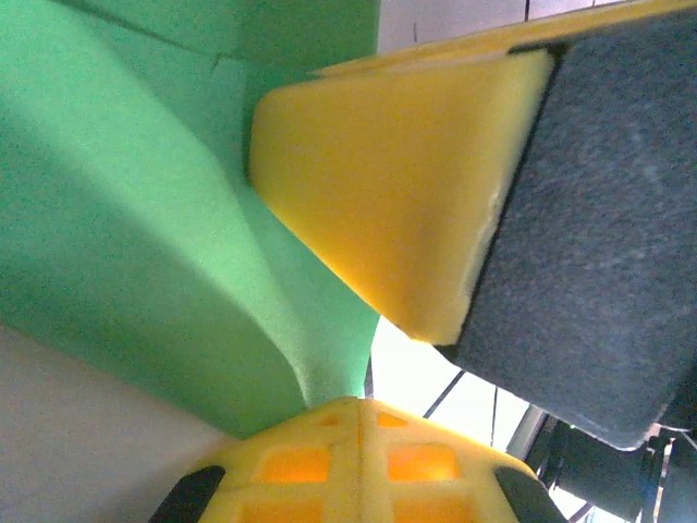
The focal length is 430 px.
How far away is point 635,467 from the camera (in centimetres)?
31.5

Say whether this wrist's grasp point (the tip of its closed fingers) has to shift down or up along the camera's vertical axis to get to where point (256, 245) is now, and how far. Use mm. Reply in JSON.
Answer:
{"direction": "up", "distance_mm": 37}

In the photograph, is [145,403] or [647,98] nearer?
[647,98]

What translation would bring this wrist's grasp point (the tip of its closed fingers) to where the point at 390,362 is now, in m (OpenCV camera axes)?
(0.010, -0.008, 0.022)

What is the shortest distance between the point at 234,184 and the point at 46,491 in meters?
0.047

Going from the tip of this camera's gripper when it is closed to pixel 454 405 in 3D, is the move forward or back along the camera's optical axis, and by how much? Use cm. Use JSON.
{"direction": "forward", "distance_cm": 7.0}

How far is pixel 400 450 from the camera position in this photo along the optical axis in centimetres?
7.1

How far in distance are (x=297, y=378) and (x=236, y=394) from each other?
1.5 cm

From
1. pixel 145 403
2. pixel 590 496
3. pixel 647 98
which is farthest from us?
pixel 590 496

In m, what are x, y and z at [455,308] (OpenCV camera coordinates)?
(0.013, 0.005, 0.050)

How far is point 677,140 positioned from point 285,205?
0.046m

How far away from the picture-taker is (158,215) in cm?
5.7

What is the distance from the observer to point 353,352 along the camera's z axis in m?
0.100

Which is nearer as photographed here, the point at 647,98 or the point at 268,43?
the point at 647,98

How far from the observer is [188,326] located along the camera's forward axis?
0.064 meters

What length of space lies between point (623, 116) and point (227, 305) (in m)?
0.057

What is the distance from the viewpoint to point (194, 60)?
56 mm

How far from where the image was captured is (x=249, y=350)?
0.075 metres

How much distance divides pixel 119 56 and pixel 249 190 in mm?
25

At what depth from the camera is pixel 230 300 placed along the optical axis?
0.227 feet

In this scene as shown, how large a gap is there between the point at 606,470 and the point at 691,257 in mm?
353

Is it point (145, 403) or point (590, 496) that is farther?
point (590, 496)

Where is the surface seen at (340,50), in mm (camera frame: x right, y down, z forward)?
(-1, -39, 78)

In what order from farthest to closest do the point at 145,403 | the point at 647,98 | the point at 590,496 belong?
1. the point at 590,496
2. the point at 145,403
3. the point at 647,98

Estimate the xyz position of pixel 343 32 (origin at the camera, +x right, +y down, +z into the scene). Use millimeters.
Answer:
(-1, -42, 77)

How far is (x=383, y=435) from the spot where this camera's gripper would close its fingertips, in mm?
21

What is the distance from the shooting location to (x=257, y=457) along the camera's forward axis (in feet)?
0.221
